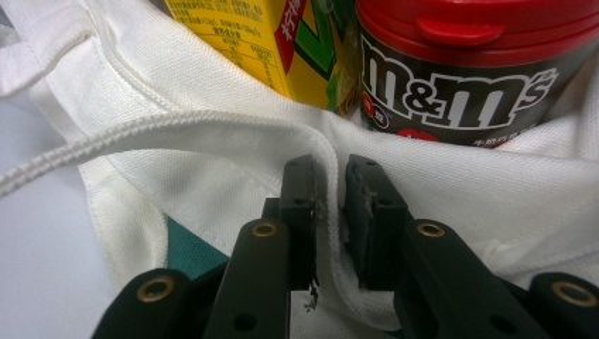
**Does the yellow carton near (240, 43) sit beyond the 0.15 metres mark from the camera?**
No.

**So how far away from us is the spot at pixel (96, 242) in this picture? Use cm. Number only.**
13.4

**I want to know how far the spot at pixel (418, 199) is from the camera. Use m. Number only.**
0.090

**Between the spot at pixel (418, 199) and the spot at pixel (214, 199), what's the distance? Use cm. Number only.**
6.4

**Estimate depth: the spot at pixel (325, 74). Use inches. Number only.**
4.2

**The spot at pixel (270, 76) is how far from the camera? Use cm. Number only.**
10.1

